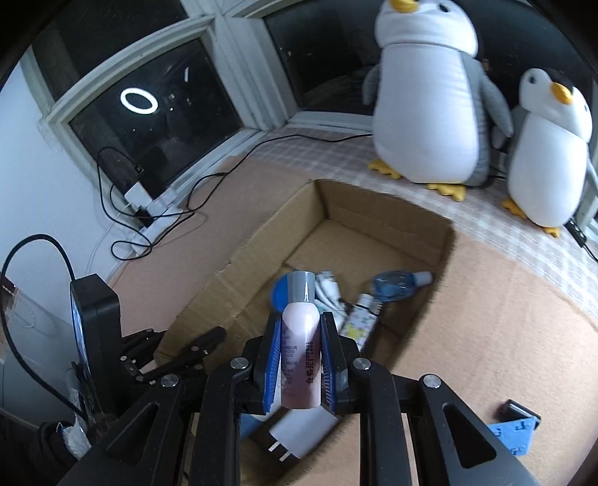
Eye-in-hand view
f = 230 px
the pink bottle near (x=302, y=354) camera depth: 10.1 cm
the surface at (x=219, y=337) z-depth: 22.3 cm
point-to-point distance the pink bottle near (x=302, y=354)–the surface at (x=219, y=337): 15.4 cm
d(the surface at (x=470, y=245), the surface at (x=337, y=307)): 17.2 cm
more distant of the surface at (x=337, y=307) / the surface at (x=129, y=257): the surface at (x=129, y=257)
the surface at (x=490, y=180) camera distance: 25.3 cm
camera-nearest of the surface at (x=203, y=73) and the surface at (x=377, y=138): the surface at (x=377, y=138)
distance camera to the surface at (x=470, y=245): 21.1 cm
